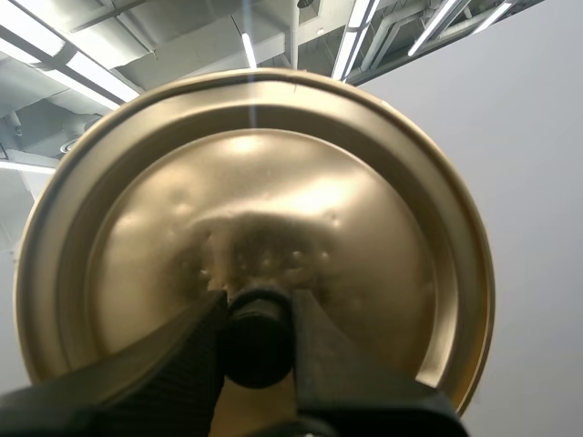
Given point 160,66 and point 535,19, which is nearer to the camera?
point 535,19

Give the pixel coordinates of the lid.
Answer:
[256, 174]

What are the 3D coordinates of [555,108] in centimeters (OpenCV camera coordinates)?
(39.7, -16.0, 53.7)

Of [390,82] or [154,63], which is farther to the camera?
[154,63]

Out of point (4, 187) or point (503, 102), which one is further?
point (4, 187)

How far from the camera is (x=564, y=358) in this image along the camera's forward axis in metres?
0.48

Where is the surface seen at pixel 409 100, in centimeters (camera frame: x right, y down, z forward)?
(18.9, -18.8, 58.8)

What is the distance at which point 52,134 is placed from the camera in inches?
127.36

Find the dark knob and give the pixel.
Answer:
(257, 319)

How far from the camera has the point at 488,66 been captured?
1.870 ft

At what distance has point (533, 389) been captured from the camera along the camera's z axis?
0.47 metres

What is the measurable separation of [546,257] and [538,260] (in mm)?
11

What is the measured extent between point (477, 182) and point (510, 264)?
0.13 m

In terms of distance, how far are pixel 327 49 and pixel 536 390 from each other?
3956 mm

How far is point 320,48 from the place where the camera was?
12.754 feet

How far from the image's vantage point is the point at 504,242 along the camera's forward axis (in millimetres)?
527

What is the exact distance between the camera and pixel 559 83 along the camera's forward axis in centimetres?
54.1

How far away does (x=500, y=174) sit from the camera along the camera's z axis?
1.780 feet

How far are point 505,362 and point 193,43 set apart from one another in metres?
3.50
